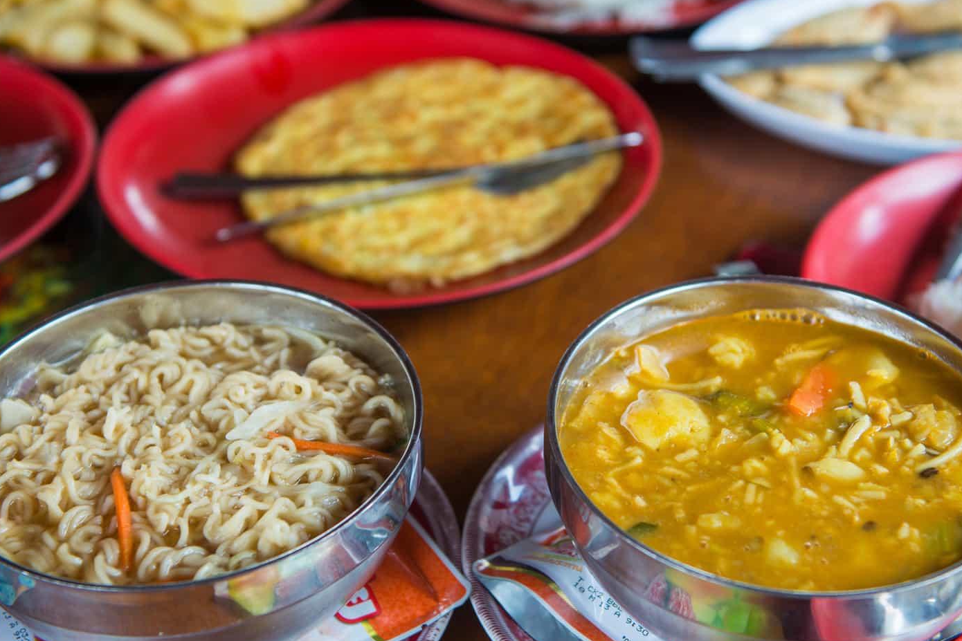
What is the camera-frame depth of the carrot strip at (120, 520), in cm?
44.3
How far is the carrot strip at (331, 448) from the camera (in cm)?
47.0
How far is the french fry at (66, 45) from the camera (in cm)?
76.6
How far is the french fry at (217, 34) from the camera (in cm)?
78.5
